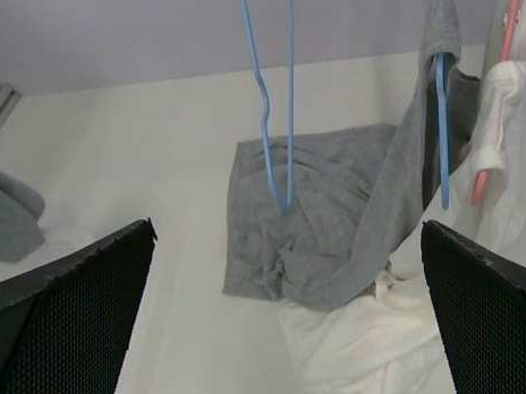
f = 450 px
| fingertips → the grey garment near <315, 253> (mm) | 432 |
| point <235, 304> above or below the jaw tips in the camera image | below |
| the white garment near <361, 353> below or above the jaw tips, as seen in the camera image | below |
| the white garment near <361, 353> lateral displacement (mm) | right: 71 |
